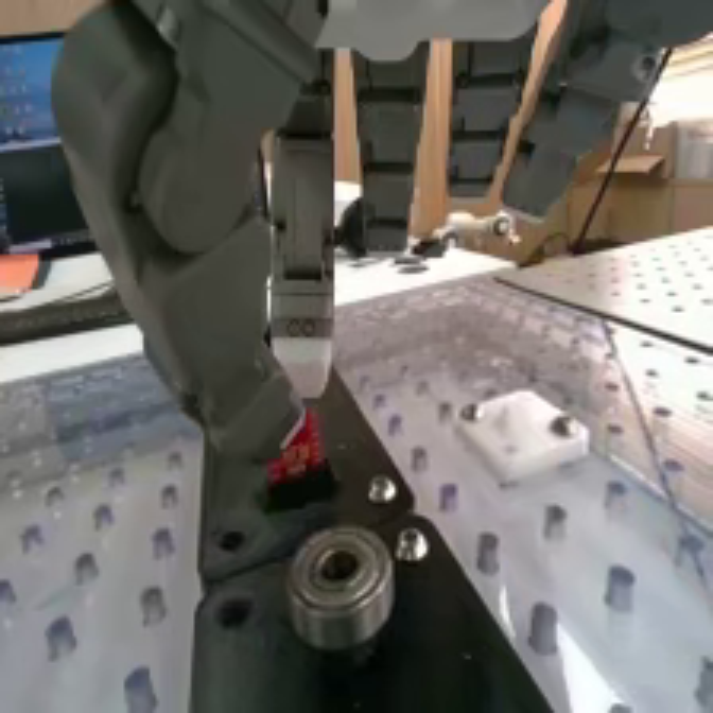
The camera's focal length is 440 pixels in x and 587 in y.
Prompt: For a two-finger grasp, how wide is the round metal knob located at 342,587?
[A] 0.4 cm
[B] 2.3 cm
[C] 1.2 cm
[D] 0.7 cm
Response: B

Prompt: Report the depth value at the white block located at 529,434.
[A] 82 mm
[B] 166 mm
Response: B

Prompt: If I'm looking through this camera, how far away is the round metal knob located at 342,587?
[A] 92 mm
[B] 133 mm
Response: A

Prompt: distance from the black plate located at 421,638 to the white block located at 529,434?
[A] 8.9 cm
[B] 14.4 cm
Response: A

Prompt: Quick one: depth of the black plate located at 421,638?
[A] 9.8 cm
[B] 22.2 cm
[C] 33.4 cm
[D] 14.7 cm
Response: A

